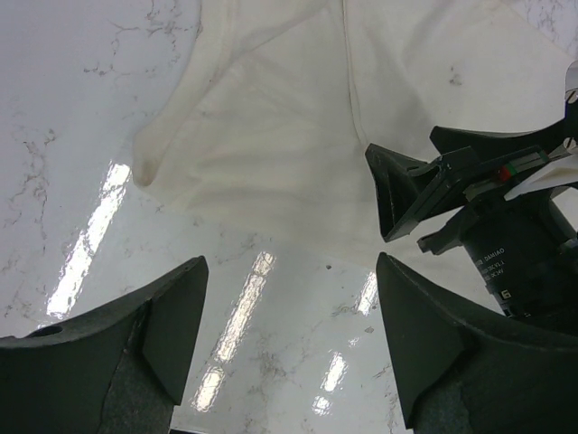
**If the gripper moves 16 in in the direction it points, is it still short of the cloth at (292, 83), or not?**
no

